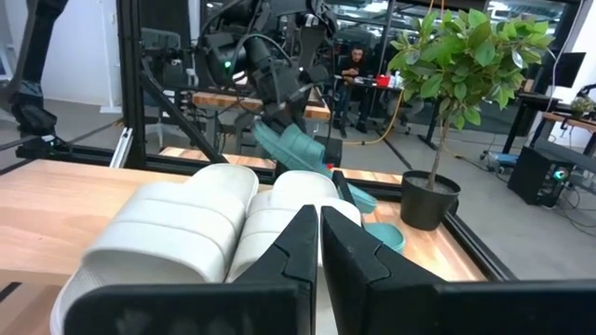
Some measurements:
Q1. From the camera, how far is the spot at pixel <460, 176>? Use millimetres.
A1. 3725mm

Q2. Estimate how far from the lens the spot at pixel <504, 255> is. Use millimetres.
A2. 2227mm

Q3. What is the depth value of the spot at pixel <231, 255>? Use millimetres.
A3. 218mm

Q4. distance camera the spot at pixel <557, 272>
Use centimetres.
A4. 211.0cm

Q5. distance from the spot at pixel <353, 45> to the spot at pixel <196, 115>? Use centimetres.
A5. 343.5cm

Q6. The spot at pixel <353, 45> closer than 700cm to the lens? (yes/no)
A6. yes

